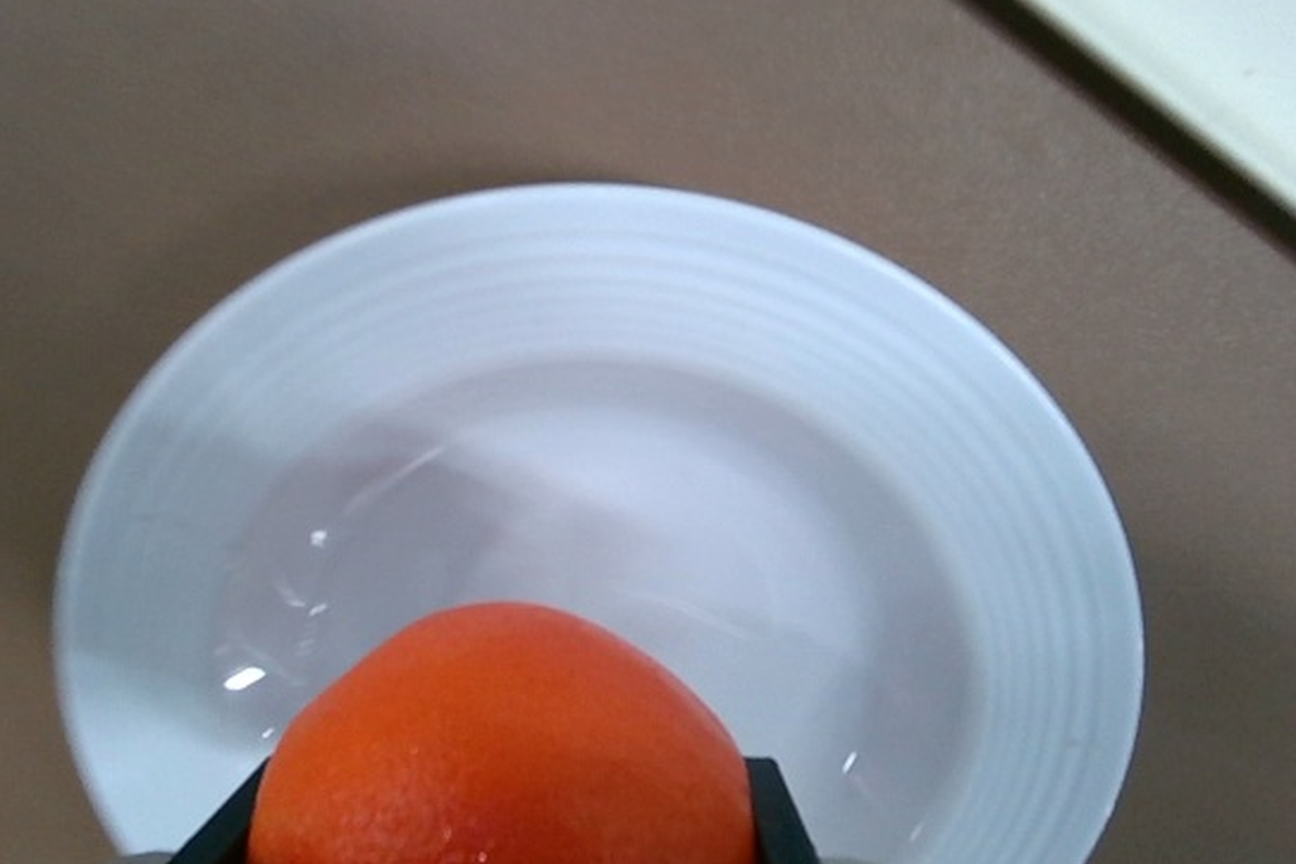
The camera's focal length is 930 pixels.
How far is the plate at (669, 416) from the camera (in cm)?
18.7
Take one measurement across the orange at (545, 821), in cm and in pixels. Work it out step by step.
Physical size ≈ 6.6 cm
Edges: (254, 821), (750, 821)
Size in pixels = 750 - 254 = 496 px
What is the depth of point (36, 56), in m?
0.178
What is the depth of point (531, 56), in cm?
17.4
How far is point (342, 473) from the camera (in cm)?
19.4
